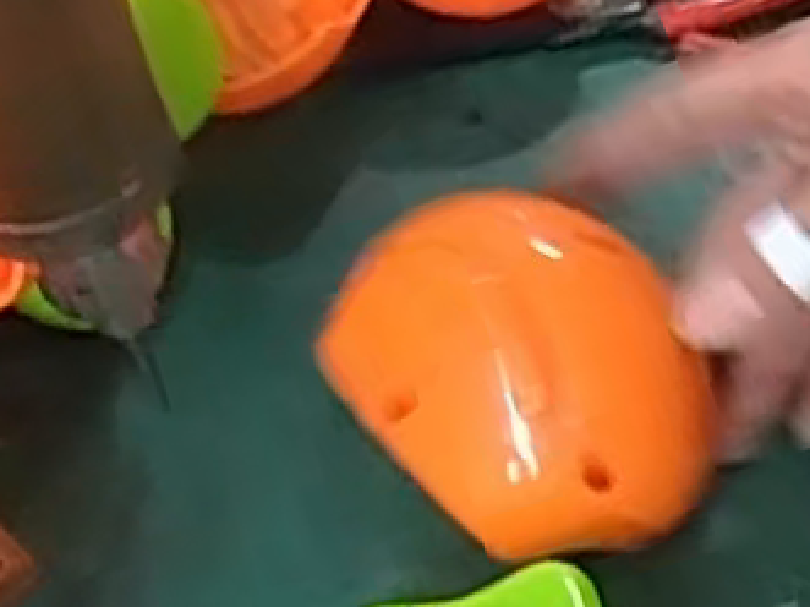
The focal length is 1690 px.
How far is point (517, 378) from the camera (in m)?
0.341
